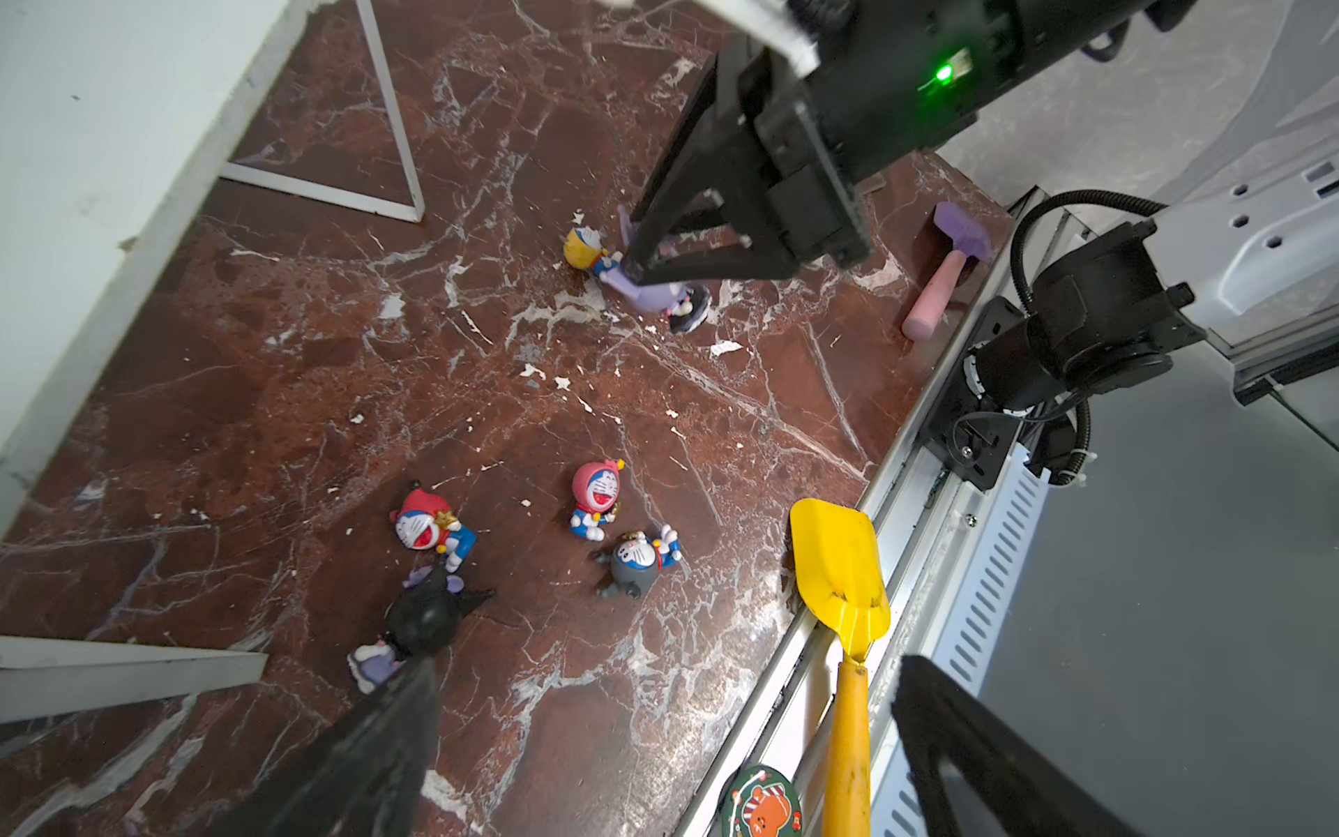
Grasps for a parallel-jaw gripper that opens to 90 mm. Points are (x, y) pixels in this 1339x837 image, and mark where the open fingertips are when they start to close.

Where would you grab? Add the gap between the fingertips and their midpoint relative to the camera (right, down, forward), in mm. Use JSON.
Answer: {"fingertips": [[921, 264], [960, 282]], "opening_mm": 45, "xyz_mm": [271, -132, 467]}

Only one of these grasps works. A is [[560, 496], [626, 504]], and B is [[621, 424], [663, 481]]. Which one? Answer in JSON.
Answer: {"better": "A", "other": "misses"}

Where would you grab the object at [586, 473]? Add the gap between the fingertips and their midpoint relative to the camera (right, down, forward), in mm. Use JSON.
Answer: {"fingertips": [[555, 492], [630, 506]], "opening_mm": 49, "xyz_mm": [-48, 50, 303]}

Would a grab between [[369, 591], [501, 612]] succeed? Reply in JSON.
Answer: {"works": true}

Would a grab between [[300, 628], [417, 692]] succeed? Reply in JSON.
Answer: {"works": false, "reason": "blocked"}

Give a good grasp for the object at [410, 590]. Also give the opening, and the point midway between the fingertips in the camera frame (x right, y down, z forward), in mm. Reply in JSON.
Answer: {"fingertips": [[388, 566], [490, 577]], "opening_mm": 54, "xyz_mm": [-128, 82, 265]}

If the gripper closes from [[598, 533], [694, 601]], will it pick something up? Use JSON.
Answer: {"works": false, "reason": "blocked"}

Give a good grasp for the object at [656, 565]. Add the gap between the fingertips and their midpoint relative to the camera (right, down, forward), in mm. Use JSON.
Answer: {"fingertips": [[612, 528], [660, 598]], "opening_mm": 50, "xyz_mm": [-20, 86, 295]}

